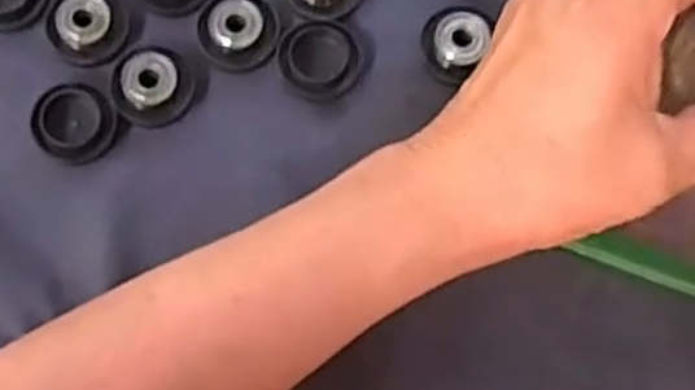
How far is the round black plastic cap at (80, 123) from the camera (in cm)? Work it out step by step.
Endpoints: (30, 123), (120, 123)
True size ≈ 3.5 cm
Size in pixels = 120 - 30 = 90 px
Focal length ≈ 940 px
Depth = focal length · true size / size in pixels = 940 · 3.5 / 90 = 36.6 cm
